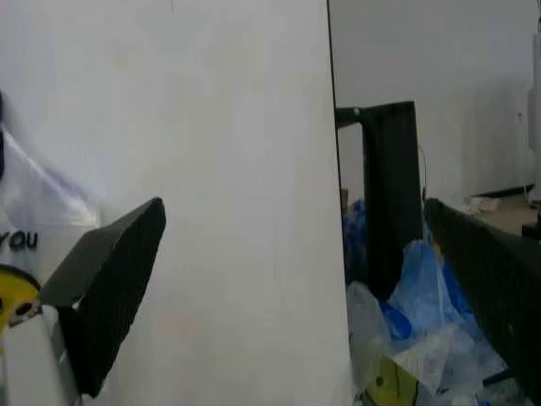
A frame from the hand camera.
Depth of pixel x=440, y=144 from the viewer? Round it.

108 in

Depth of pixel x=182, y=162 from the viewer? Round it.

18 in

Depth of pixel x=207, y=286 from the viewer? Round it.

19 in

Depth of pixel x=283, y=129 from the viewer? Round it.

20 in

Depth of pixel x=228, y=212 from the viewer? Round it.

19 in

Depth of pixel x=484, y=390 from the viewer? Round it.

20 in

